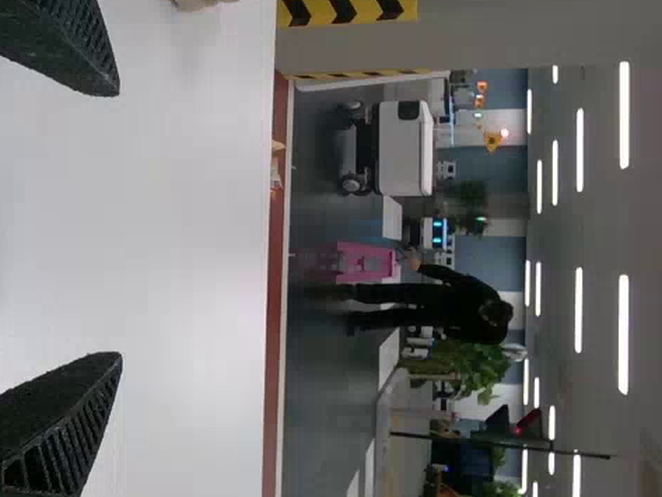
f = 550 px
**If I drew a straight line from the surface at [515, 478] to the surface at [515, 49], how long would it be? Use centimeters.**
997.9 cm

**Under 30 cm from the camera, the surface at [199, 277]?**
No

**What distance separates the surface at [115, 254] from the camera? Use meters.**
0.322 m

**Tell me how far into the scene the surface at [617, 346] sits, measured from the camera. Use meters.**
6.214 m

